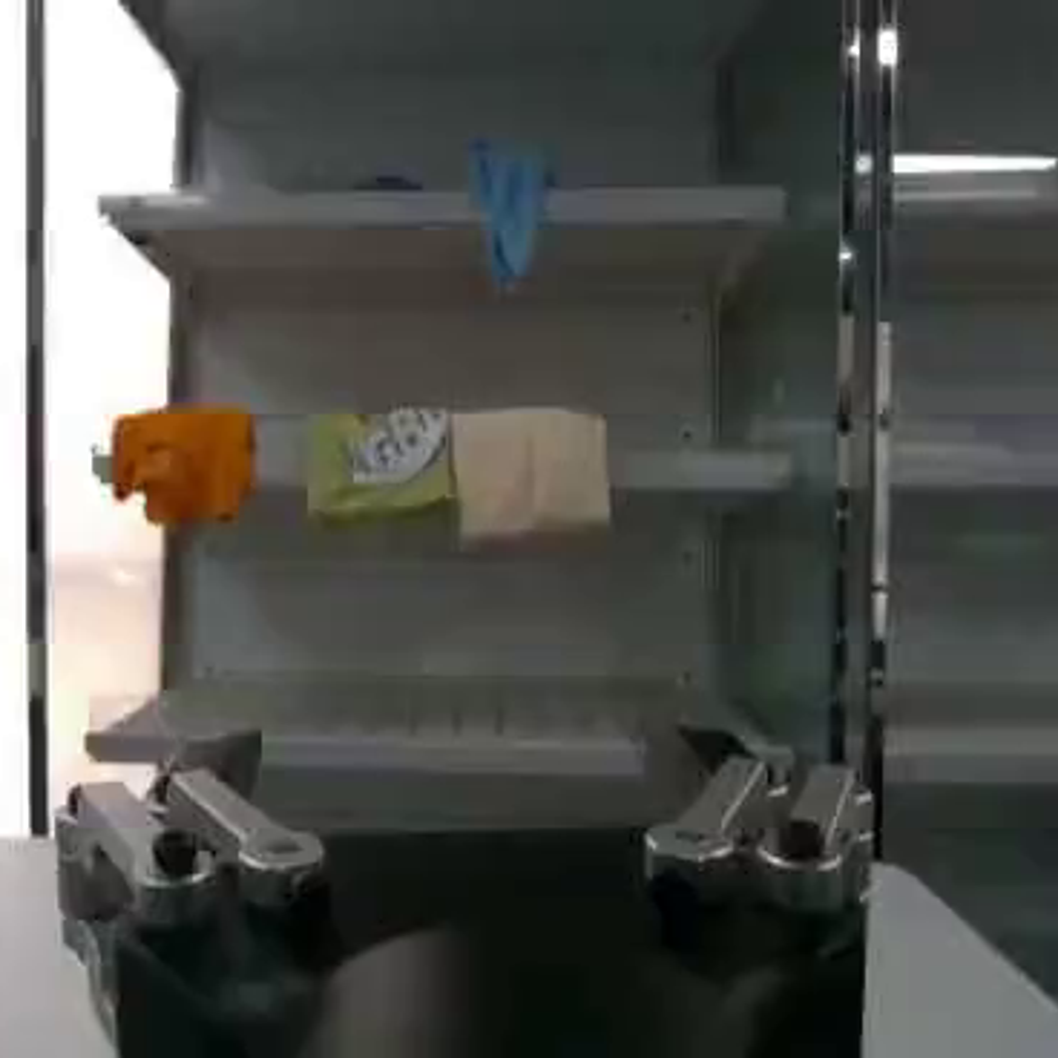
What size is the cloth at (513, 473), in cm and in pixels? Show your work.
Actual size ≈ 18.6 cm
Opposite edges: (454, 478), (603, 467)
Apparent size = √((603 - 454)² + (478 - 467)²) = 149 px
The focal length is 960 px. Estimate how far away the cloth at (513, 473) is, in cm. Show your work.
Distance = focal length × actual size / apparent size = 960 × 18.6 / 149 = 119.8 cm
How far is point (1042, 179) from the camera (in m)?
1.219
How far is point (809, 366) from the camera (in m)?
1.139
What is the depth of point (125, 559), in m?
1.821
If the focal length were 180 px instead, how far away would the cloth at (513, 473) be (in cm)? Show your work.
Distance = focal length × actual size / apparent size = 180 × 18.6 / 149 = 22.5 cm
